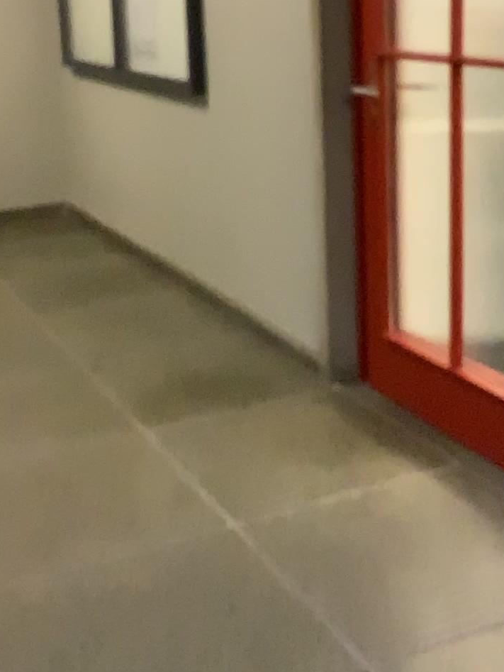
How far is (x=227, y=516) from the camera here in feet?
9.90

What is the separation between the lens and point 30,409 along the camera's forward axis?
376 cm

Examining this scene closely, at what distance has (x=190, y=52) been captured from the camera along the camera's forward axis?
15.2 ft

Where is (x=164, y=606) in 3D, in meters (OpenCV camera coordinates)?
(-0.20, 0.60, 2.62)

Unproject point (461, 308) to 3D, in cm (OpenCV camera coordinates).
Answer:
(75, -10, 407)

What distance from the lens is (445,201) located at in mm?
3064

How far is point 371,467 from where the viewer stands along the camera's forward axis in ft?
10.7

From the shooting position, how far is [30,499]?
3145mm

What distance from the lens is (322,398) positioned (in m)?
3.77

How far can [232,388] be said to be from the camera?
3900mm

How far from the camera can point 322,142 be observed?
3.71 m

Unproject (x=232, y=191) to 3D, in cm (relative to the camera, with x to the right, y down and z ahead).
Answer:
(-7, -56, 441)
